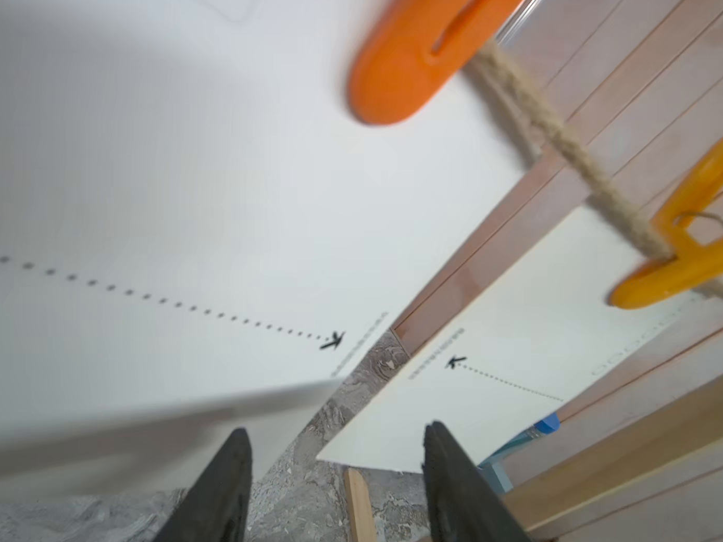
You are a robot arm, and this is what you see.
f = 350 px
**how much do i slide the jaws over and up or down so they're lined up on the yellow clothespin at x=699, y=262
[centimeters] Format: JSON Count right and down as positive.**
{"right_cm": 10.8, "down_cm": -3.5}

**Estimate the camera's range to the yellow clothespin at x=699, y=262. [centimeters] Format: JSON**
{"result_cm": 10.5}

